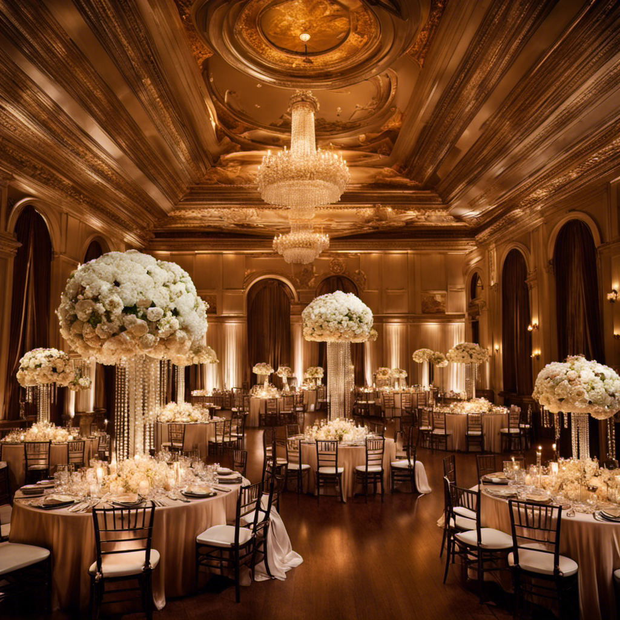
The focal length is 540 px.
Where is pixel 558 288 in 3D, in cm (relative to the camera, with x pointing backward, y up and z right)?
(-1201, 48, 550)

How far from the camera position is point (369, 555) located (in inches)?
220

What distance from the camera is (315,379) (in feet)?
60.1

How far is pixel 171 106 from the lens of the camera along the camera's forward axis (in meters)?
10.7

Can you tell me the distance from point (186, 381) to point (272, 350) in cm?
317

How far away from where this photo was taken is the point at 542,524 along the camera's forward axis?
4.62 m

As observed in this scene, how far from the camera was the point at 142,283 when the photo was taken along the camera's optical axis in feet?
14.3

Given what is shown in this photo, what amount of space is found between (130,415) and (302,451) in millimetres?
3627

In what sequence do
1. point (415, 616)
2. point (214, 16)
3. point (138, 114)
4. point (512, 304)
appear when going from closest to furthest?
point (415, 616)
point (214, 16)
point (138, 114)
point (512, 304)

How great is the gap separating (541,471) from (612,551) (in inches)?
52.4

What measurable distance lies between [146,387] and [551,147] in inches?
359

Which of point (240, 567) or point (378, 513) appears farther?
point (378, 513)

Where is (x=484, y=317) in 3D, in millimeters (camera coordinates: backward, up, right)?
(-16734, -234, 5372)

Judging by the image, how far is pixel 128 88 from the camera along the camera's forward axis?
939cm

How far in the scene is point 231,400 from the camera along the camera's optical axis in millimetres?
16250

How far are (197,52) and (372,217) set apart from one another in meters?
8.43

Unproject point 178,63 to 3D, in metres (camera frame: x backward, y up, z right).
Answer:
(-9.62, 4.37, -2.34)

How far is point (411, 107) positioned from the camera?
12.0 metres

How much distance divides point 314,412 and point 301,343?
2.50m

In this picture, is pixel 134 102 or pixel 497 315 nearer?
pixel 134 102

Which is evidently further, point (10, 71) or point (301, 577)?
point (10, 71)

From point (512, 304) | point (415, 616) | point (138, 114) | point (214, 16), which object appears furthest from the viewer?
point (512, 304)

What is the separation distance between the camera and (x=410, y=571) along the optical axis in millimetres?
5160
